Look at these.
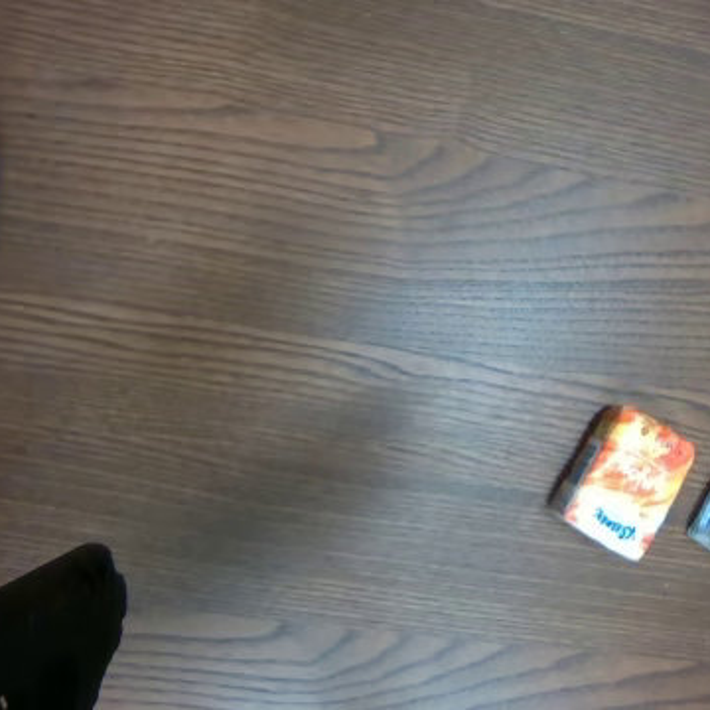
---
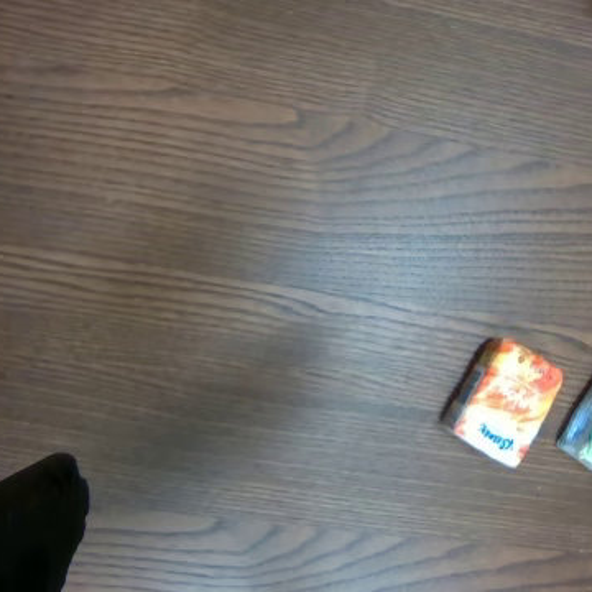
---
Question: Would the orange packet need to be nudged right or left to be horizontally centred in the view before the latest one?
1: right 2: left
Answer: 2: left

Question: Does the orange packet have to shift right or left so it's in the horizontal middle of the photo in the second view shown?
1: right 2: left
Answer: 2: left

